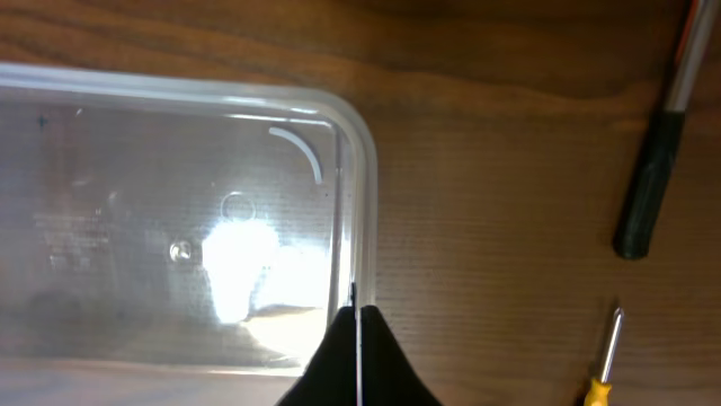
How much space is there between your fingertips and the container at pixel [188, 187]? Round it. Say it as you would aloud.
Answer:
six inches
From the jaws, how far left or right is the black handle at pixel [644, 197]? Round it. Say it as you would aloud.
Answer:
six inches to the right
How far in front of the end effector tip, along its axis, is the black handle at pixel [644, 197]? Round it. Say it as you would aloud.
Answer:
four inches
